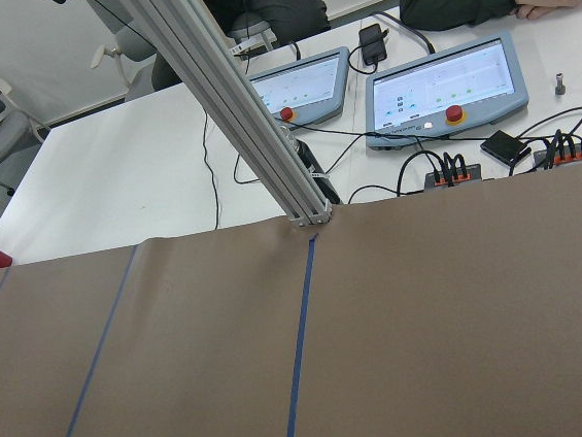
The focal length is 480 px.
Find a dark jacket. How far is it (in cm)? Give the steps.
Location: (429, 6)
Opposite edges: (400, 8), (512, 8)
Size in the image = 512 − 400 = 112 px
Actual size ≈ 24.2 cm
Depth = focal length × actual size / size in the image = 480 × 24.2 / 112 = 103.7 cm
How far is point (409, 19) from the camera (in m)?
1.08
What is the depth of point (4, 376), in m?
0.91
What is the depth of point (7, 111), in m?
2.92
